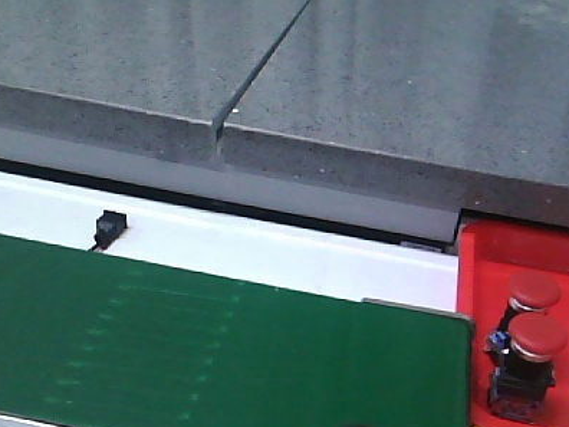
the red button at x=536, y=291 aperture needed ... 34 mm
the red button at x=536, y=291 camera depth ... 497 mm
